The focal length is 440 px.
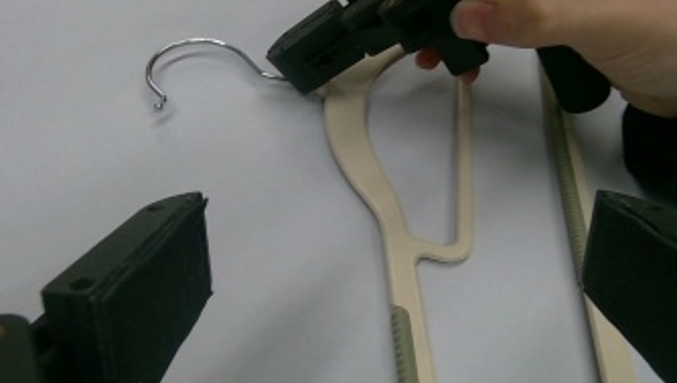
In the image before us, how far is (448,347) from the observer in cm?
14.7

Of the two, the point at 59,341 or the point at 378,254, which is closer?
the point at 59,341

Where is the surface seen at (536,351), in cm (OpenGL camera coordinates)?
(6.8, -5.5, -15.0)

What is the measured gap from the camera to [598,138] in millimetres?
221

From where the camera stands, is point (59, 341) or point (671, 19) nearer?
point (59, 341)

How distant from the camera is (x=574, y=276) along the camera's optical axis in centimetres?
17.0

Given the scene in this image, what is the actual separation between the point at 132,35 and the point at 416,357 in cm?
19.9

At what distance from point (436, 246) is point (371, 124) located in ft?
0.22

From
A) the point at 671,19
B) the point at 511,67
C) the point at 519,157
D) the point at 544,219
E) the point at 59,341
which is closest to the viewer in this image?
the point at 59,341

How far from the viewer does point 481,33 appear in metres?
0.15

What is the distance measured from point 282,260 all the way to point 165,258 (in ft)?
0.27

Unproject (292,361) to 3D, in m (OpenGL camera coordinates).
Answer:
(-0.014, -0.053, -0.139)

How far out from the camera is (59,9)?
0.23 m

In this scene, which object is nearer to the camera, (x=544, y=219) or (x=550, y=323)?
(x=550, y=323)

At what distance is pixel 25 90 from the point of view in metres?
0.19

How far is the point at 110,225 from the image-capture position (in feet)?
0.52

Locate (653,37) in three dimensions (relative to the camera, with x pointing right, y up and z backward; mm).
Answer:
(110, 54, -149)

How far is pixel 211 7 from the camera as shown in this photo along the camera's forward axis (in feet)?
0.80

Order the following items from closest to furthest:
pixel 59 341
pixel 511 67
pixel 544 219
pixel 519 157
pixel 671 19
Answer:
pixel 59 341
pixel 671 19
pixel 544 219
pixel 519 157
pixel 511 67

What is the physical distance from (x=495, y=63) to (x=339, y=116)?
0.11 metres

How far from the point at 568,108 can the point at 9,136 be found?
9.42 inches

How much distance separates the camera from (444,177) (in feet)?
0.63
